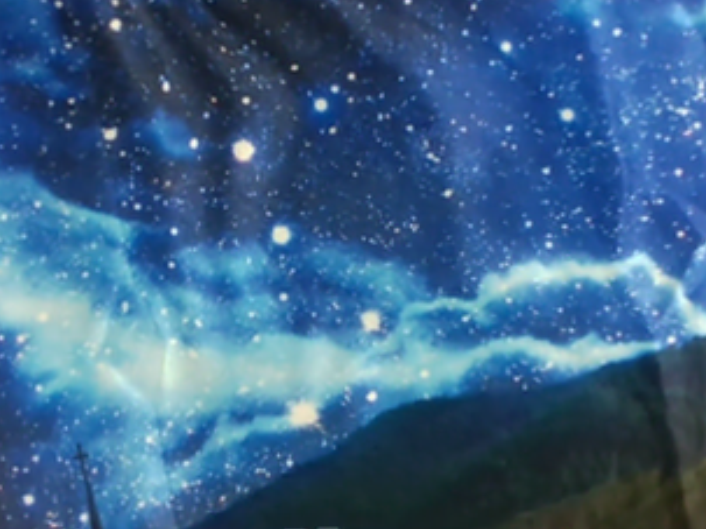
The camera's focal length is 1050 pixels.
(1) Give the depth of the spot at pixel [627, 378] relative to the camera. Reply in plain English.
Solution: 0.446 m, roughly.
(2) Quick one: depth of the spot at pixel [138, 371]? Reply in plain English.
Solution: 0.435 m.
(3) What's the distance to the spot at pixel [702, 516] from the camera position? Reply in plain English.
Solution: About 0.446 m from the camera.
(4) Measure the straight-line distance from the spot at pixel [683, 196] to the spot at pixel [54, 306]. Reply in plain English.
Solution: approx 0.267 m
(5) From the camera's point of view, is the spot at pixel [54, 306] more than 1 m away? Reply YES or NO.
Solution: NO
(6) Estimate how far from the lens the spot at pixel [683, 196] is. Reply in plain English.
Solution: I'd say 0.449 m.
